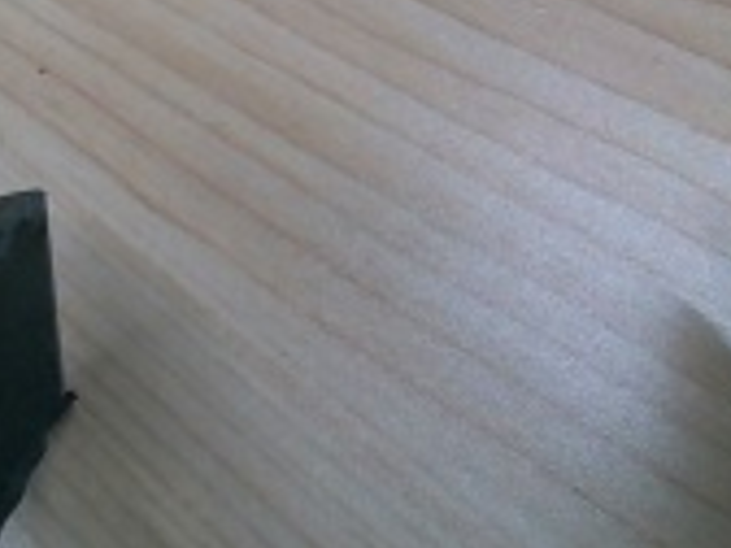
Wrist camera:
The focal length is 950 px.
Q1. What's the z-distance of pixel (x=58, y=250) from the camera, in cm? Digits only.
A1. 10.9

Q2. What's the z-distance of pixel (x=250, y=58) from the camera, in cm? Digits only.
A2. 12.0

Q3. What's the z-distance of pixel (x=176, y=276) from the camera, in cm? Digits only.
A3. 10.8

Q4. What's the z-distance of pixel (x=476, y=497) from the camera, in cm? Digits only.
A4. 10.0

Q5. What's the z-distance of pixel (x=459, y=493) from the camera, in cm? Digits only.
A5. 10.0

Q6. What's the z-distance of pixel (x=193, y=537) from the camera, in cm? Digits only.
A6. 9.7

